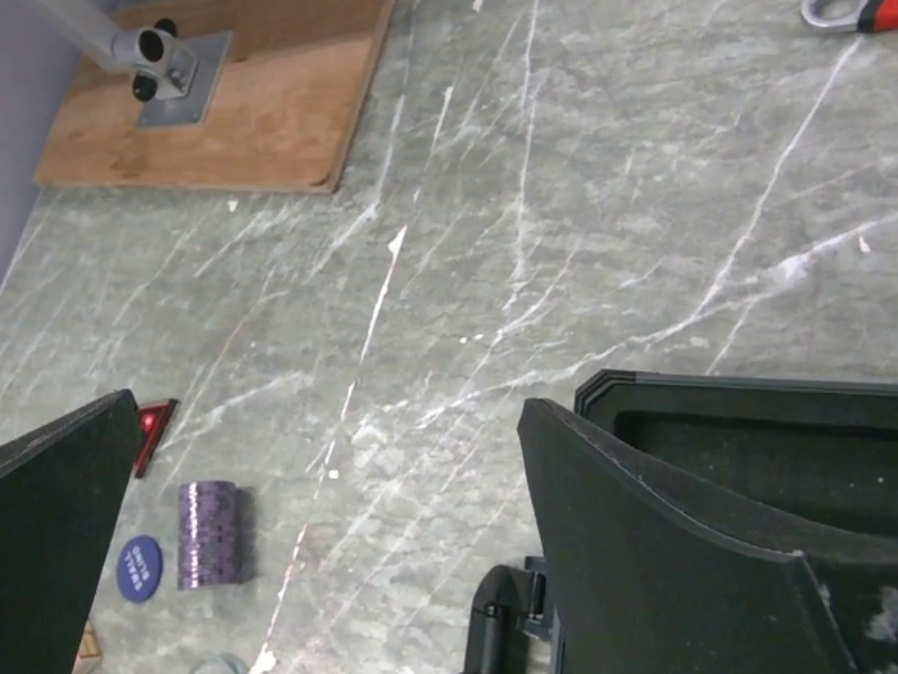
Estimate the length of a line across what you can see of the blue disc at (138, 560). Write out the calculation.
True size ~ 4.6 cm
Opposite edges: (138, 537), (138, 601)
Size in pixels = 601 - 537 = 64 px
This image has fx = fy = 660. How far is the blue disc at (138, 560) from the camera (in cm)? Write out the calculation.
Depth = focal length * true size / size in pixels = 660 * 4.6 / 64 = 47.4 cm
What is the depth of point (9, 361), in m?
0.694
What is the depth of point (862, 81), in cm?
33.5
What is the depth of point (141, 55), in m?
0.587
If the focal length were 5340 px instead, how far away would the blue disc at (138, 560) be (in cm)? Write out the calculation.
Depth = focal length * true size / size in pixels = 5340 * 4.6 / 64 = 383.8 cm
